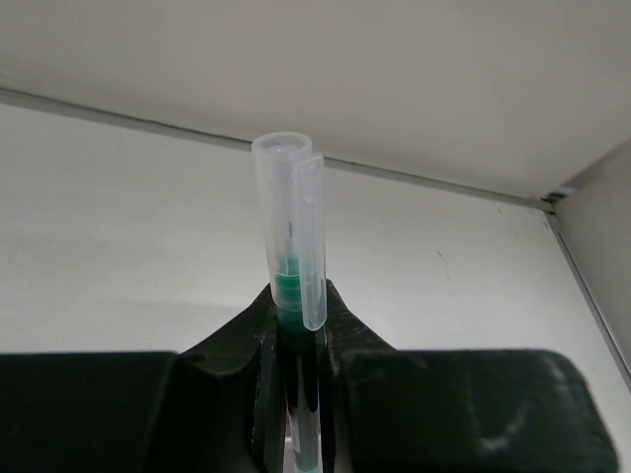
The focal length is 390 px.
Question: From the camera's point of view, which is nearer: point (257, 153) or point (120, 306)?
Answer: That would be point (257, 153).

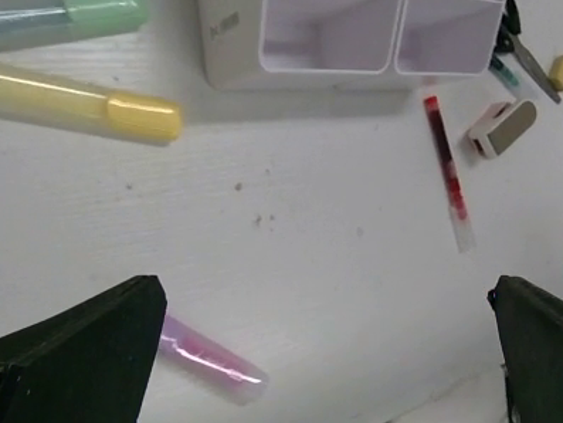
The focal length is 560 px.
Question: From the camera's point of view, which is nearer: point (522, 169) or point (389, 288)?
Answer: That would be point (389, 288).

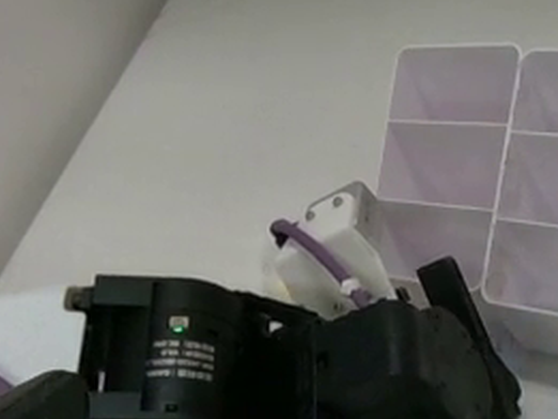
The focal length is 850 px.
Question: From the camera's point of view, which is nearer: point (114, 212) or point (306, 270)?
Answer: That would be point (306, 270).

